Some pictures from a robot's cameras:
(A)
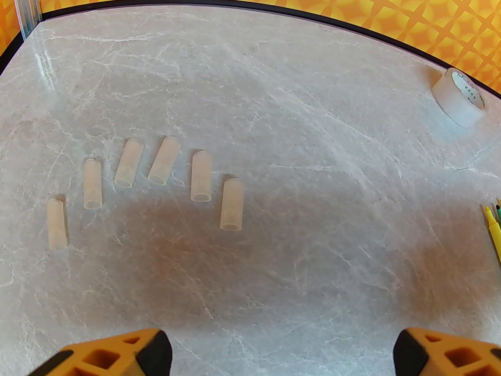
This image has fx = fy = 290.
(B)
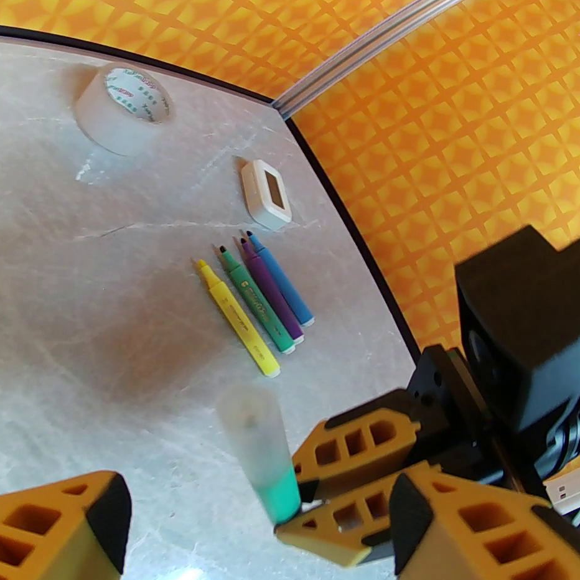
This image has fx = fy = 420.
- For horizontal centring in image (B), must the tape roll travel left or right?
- right
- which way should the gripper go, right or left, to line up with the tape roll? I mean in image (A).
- right
